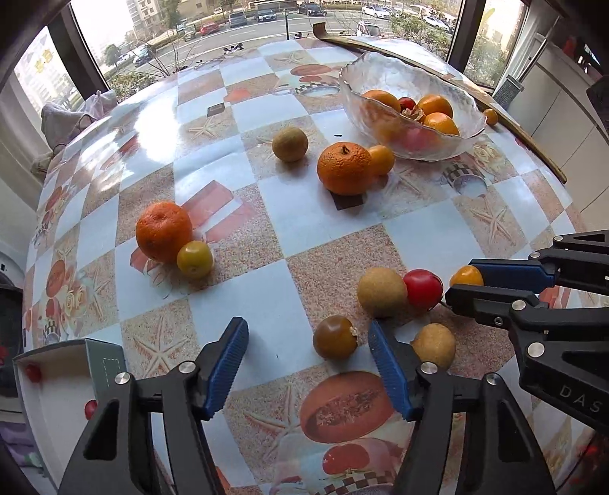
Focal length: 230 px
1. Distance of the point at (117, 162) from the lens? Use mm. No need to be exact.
189 millimeters
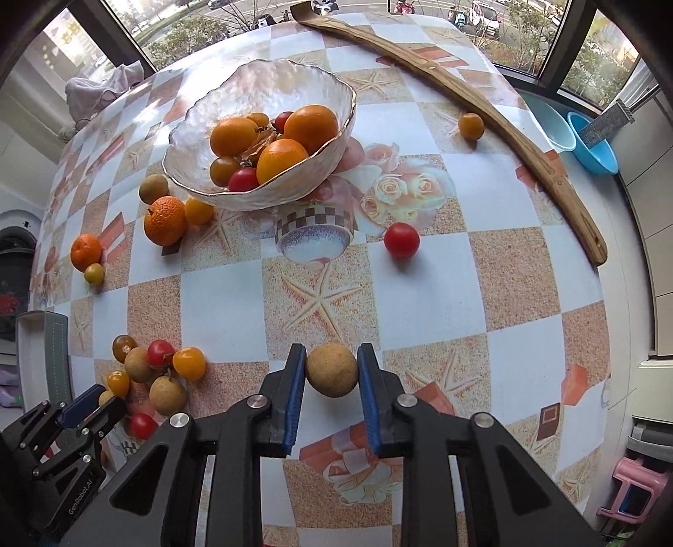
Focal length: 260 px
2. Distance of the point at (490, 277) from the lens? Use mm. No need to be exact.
139 millimeters
